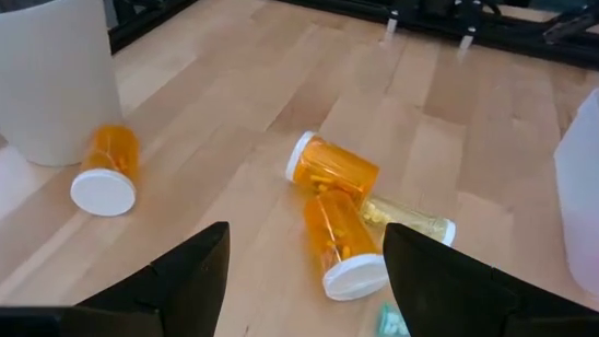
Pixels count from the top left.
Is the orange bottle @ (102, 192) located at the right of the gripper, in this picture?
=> No.
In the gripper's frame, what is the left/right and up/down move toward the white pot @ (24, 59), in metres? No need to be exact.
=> 0.18 m left; 0.05 m up.
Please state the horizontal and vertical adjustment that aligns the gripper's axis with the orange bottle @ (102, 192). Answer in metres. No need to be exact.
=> 0.14 m left; 0.04 m down.
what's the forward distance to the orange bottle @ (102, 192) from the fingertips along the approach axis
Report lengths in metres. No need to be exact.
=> 0.15 m.
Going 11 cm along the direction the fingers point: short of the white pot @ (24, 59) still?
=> Yes.
